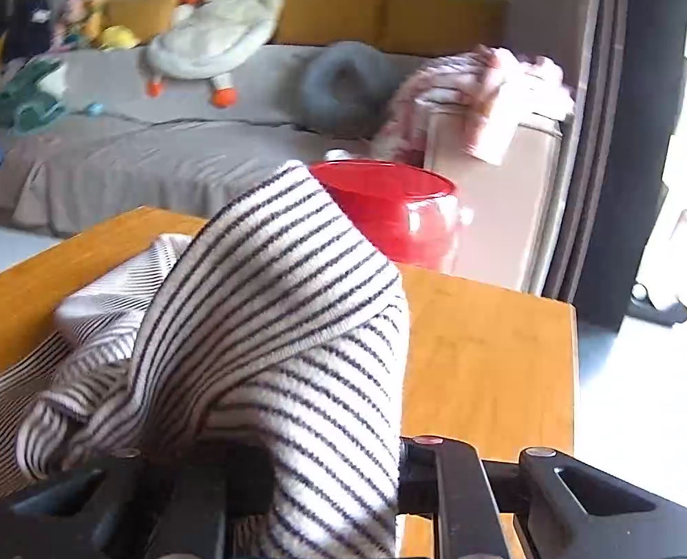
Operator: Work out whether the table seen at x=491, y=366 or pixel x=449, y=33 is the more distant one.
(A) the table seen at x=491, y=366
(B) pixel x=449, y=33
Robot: (B)
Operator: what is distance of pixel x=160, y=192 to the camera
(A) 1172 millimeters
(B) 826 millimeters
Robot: (A)
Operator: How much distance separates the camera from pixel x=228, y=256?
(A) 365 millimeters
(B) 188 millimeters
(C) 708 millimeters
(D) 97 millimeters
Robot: (D)
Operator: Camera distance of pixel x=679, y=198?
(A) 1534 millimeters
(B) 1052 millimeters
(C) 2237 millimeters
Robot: (A)
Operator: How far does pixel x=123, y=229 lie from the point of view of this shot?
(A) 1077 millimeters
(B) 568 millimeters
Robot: (B)
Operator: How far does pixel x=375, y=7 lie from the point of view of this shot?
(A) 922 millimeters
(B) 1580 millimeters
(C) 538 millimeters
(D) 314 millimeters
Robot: (B)
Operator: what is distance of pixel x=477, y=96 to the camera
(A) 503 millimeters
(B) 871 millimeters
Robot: (B)
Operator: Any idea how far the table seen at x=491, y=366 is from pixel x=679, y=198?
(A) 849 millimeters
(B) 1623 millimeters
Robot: (B)
